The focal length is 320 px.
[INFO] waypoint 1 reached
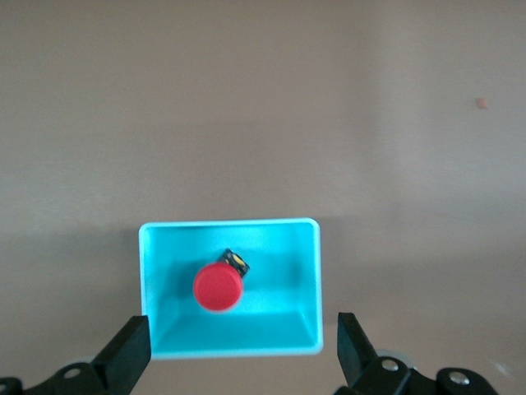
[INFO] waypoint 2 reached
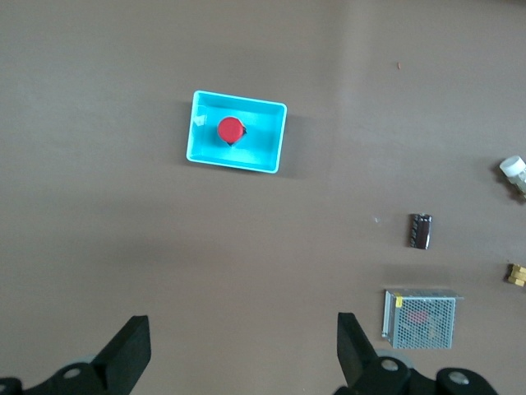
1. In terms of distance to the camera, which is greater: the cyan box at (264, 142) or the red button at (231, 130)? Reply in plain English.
In this photo, of the cyan box at (264, 142) and the red button at (231, 130), the more distant one is the cyan box.
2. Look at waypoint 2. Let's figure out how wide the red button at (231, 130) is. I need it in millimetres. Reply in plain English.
Edge to edge, the red button at (231, 130) spans 39 millimeters.
